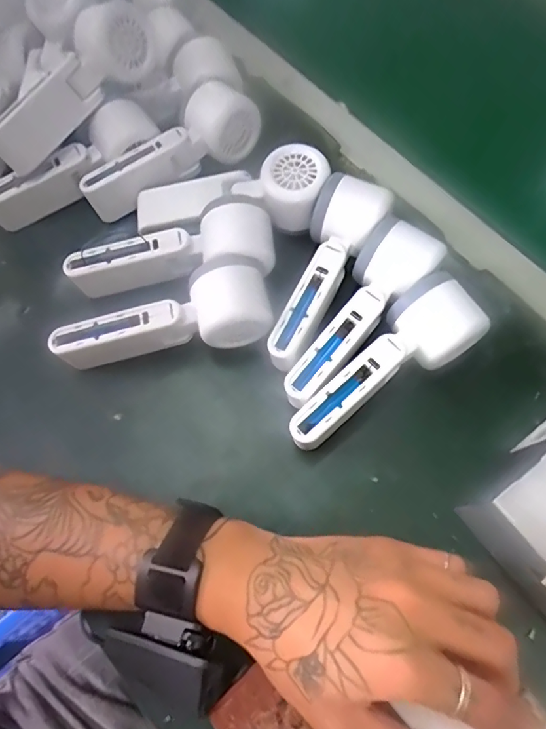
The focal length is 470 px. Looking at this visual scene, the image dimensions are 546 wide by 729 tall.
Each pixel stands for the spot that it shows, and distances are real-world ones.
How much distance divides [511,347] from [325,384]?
0.525 feet

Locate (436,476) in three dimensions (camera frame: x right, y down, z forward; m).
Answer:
(0.121, 0.082, 0.347)

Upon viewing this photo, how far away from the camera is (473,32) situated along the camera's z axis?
1.065m

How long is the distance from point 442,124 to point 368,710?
1.331 metres

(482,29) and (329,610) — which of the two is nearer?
(329,610)

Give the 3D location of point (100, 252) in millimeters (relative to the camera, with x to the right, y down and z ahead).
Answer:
(-138, -89, 376)

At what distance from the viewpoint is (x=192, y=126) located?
41.9cm

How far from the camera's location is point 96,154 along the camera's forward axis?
1.350 ft

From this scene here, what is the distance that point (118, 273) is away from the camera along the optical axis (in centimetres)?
37.9

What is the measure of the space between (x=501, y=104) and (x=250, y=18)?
2.125 ft

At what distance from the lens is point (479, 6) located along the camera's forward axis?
1.023 meters

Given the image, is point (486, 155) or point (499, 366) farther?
point (486, 155)

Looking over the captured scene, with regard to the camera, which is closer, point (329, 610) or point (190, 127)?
point (329, 610)

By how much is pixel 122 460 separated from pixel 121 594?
11.4cm

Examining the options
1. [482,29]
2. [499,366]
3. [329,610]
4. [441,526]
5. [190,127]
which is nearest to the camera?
[329,610]

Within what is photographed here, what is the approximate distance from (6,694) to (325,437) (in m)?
0.384

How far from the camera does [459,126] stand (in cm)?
121.8

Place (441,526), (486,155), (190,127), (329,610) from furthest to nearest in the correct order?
1. (486,155)
2. (190,127)
3. (441,526)
4. (329,610)

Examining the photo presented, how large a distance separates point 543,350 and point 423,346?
0.111 metres

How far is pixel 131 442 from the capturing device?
0.365 m

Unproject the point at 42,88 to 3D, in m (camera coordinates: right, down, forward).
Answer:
(-0.179, -0.214, 0.365)

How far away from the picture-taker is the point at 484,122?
1.203 m

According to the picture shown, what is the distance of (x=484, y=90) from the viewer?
3.790 ft
